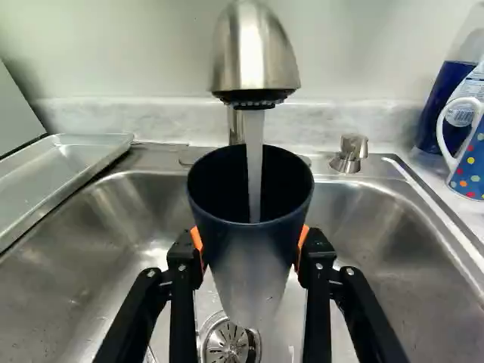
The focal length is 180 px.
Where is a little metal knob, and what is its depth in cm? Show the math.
Position in the image: (349, 155)
Endpoints: (342, 172), (359, 134)
Size in the image = sqrt((359 - 342)^2 + (172 - 134)^2) = 42 px
True size: about 6.9 cm
Distance = focal length * true size / size in the image = 180 * 6.9 / 42 = 29.6 cm
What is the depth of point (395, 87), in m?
0.344
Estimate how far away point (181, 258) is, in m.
0.120
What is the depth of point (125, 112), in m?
0.399
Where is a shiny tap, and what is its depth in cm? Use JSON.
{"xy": [257, 53], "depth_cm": 8.7}
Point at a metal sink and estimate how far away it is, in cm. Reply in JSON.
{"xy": [83, 265], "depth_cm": 29.3}
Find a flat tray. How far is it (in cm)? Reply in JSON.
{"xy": [56, 177], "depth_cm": 32.9}
